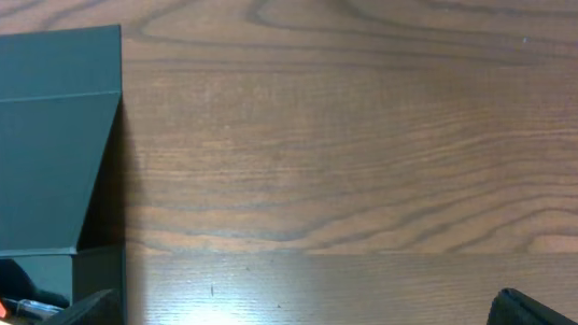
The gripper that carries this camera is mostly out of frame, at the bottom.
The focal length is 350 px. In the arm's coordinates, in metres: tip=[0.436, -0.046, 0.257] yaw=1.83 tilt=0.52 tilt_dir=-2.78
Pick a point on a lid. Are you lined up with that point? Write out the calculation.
Lid: pixel (37, 82)
Spot straight below the gripper: (302, 249)
Error right in the picture ~ -0.299 m
Error up in the picture ~ 0.184 m
Picture right, in the arm's axes = (cos(yaw), sin(yaw)) = (cos(1.83), sin(1.83)) = (-0.256, 0.967)
Picture up, in the arm's axes = (-sin(yaw), cos(yaw)) = (-0.967, -0.256)
Move = error right * picture right + error up * picture up = -0.299 * (-0.256, 0.967) + 0.184 * (-0.967, -0.256) = (-0.101, -0.336) m
Target = tip + move = (0.436, -0.046) + (-0.101, -0.336) = (0.335, -0.382) m
Length of the move = sqrt((-0.101)**2 + (-0.336)**2) = 0.351 m
Lined up (within 0.02 m)? 0.351 >= 0.02, so no
